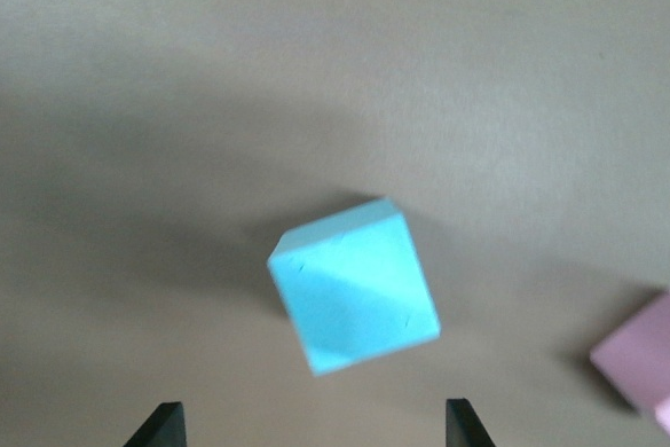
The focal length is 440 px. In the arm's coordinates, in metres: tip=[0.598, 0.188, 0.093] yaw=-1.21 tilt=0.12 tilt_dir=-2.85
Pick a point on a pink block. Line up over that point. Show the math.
Pink block: at (659, 363)
Spot straight below the gripper: (322, 361)
Error right in the image ≈ 0.173 m
Error up in the image ≈ -0.019 m
Image right, in the arm's axes = (cos(yaw), sin(yaw)) = (cos(-1.21), sin(-1.21)) = (0.353, -0.936)
Image up, in the arm's axes = (-sin(yaw), cos(yaw)) = (0.936, 0.353)
Move = error right * image right + error up * image up = 0.173 * (0.353, -0.936) + (-0.019) * (0.936, 0.353) = (0.043, -0.169) m
Goal = tip + move = (0.598, 0.188) + (0.043, -0.169) = (0.641, 0.019) m
Distance to move = sqrt(0.043^2 + (-0.169)^2) = 0.174 m
Lined up already (within 0.02 m)? 0.174 >= 0.02, so no
